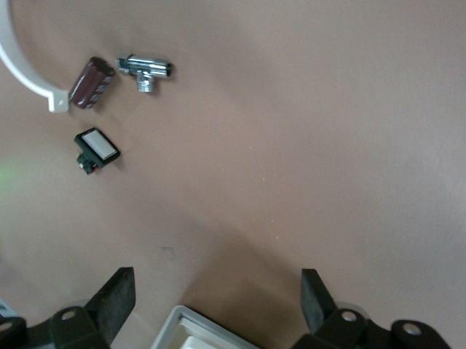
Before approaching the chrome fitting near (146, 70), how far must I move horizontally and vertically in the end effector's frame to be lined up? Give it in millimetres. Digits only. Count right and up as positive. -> (-88, 167)
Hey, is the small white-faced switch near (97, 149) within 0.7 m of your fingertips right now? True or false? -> true
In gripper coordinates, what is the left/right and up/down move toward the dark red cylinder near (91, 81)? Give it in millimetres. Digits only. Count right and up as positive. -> (-159, 160)
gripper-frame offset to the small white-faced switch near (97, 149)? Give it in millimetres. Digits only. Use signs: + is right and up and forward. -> (-169, 81, 207)
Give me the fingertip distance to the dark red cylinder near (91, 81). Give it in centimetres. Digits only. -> 28.8
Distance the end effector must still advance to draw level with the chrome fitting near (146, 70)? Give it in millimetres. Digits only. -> 161
